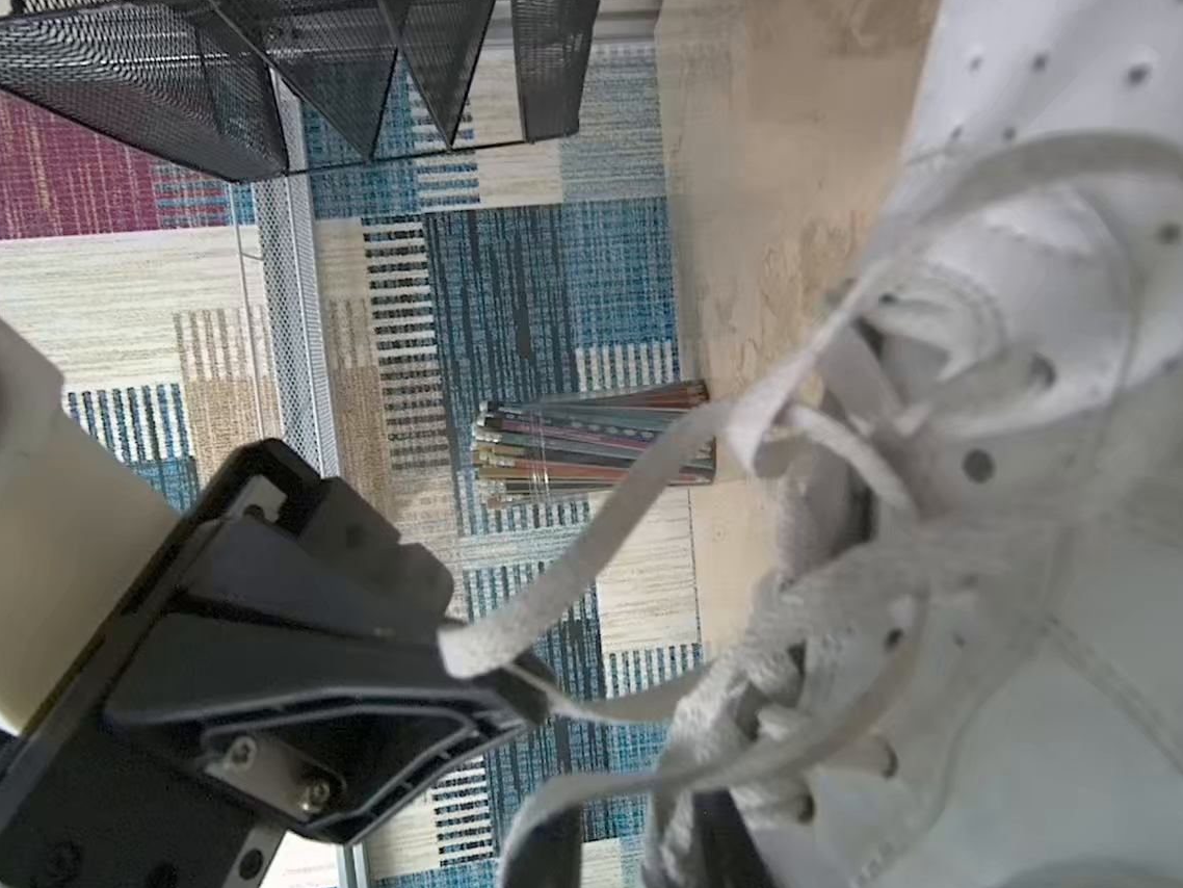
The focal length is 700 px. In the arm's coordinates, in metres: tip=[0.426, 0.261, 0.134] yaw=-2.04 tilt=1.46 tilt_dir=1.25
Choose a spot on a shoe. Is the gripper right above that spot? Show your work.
Shoe: pixel (1168, 739)
Spot straight below the gripper: (838, 800)
Gap right in the image ≈ 0.010 m
Gap up in the image ≈ 0.023 m
Image right, in the arm's axes = (cos(yaw), sin(yaw)) = (cos(-2.04), sin(-2.04)) = (-0.452, -0.892)
Image up, in the arm's axes = (-sin(yaw), cos(yaw)) = (0.892, -0.452)
Move = gap right * image right + gap up * image up = 0.010 * (-0.452, -0.892) + 0.023 * (0.892, -0.452) = (0.016, -0.019) m
Target = tip + move = (0.426, 0.261) + (0.016, -0.019) = (0.442, 0.242) m
Length of the move = sqrt(0.016^2 + (-0.019)^2) = 0.025 m
Lined up (within 0.02 m)? 0.025 >= 0.02, so no
